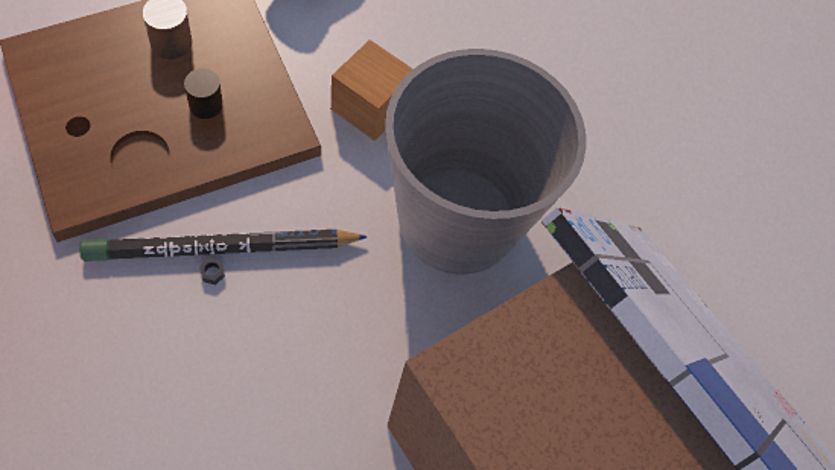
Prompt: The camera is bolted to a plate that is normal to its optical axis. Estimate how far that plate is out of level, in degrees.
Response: 27°

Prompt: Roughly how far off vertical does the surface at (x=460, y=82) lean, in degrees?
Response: 9°

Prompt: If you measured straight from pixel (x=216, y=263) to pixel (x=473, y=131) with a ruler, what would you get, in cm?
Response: 13 centimeters

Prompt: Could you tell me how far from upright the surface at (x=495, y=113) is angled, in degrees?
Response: 9°

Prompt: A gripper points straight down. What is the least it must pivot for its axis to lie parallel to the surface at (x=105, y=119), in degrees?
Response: 90°

